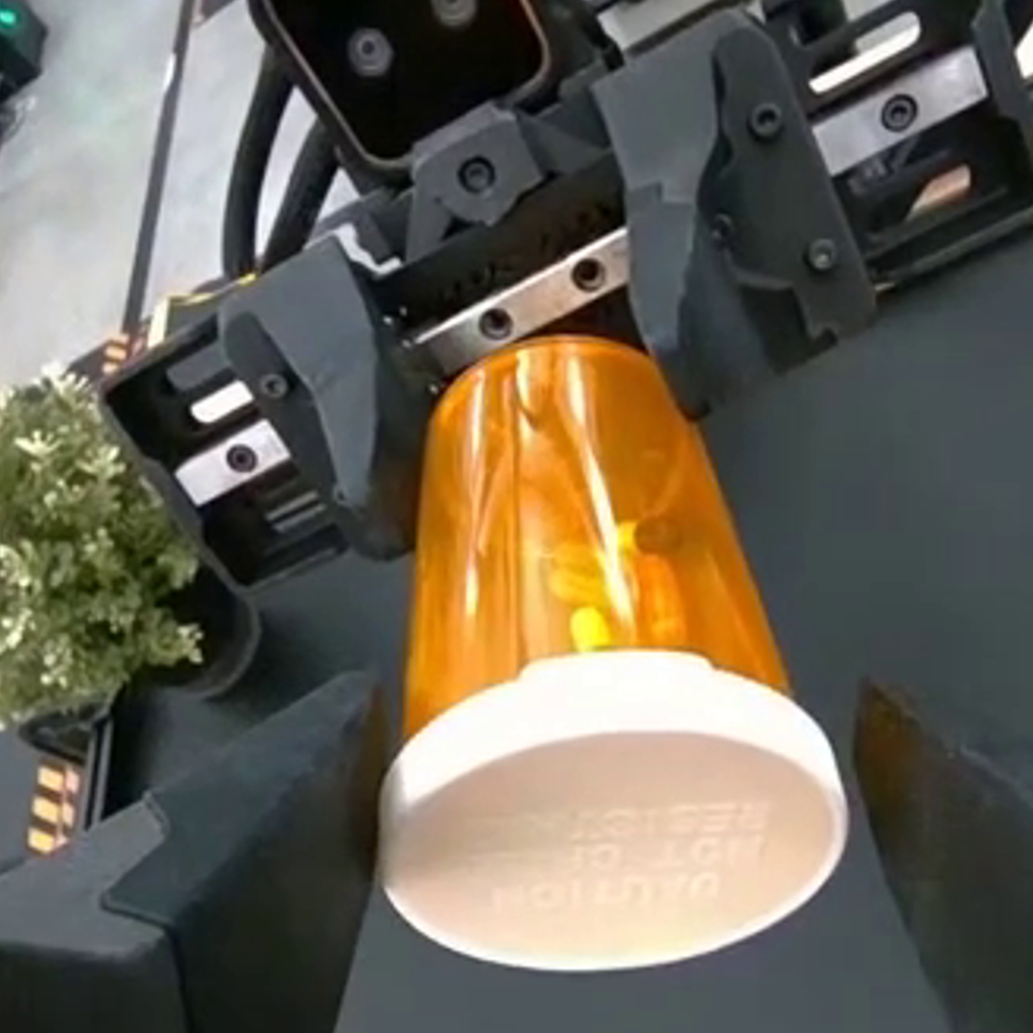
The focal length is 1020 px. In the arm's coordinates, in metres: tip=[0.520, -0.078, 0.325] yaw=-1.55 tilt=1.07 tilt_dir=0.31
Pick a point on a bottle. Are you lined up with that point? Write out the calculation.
Bottle: pixel (593, 659)
Spot straight below the gripper: (620, 734)
Error right in the picture ≈ 0.007 m (measured parallel to the ground, though from here the point appears left of the landing spot)
Error up in the picture ≈ -0.004 m
Picture right, in the arm's axes = (cos(yaw), sin(yaw)) = (cos(-1.55), sin(-1.55)) = (0.021, -1.000)
Picture up, in the arm's axes = (-sin(yaw), cos(yaw)) = (1.000, 0.021)
Move = error right × picture right + error up × picture up = 0.007 × (0.021, -1.000) + (-0.004) × (1.000, 0.021) = (-0.004, -0.007) m
New position = tip + move = (0.520, -0.078) + (-0.004, -0.007) = (0.516, -0.085) m
Length of the move = √((-0.004)² + (-0.007)²) = 0.008 m
Lined up (within 0.02 m)? 0.008 < 0.02, so yes
